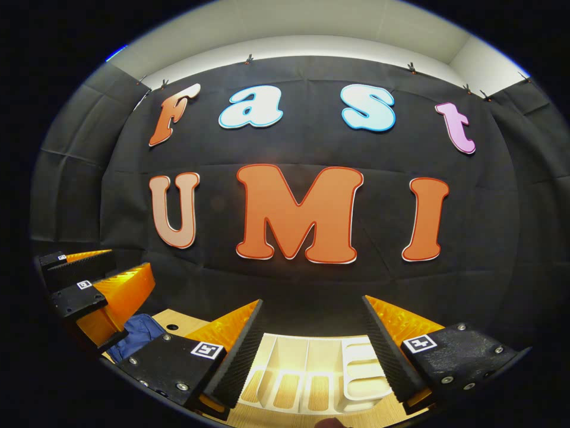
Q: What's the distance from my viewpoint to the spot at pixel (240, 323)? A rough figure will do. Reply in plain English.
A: 101 mm from the camera.
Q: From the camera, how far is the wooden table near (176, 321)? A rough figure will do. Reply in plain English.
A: 605 mm.
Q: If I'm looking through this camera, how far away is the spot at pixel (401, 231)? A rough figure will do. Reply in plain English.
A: The depth is 464 mm.
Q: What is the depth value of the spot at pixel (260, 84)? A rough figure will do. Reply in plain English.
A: I'd estimate 526 mm.
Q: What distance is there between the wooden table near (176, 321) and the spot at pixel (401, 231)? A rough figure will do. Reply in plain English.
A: roughly 955 mm
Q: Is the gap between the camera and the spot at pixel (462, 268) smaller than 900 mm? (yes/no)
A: yes
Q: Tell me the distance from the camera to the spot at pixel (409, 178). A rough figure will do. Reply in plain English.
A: The spot at pixel (409, 178) sits about 446 mm away.
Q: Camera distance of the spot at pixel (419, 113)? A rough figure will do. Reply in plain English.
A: Its depth is about 424 mm.
